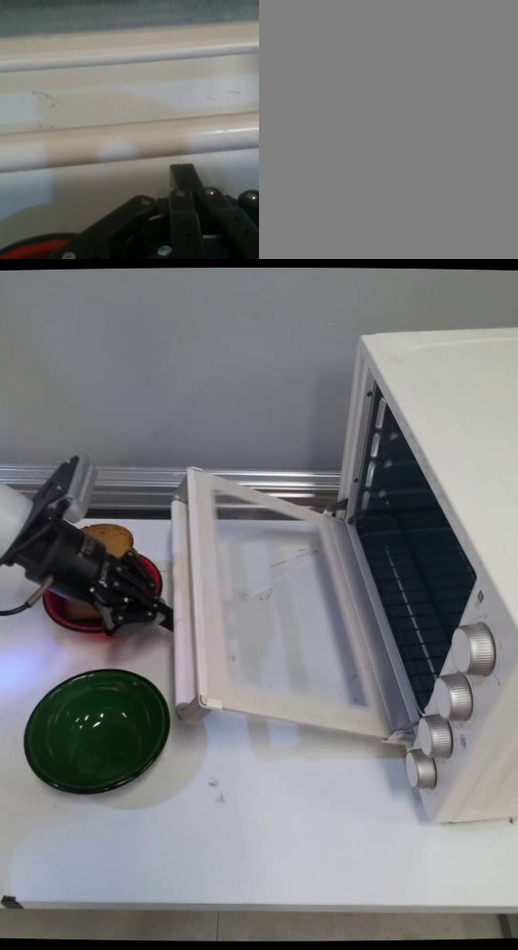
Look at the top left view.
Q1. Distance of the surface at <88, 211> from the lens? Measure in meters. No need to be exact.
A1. Looks like 0.26 m.

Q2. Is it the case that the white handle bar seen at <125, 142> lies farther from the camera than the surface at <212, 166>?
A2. no

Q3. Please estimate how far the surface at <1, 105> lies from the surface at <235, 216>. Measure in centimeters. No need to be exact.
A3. Approximately 26 cm.

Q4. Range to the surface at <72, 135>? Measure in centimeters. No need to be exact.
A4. Its depth is about 16 cm.

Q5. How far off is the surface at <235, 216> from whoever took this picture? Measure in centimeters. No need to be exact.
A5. The depth is 11 cm.

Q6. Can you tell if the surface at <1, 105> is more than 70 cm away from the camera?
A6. no

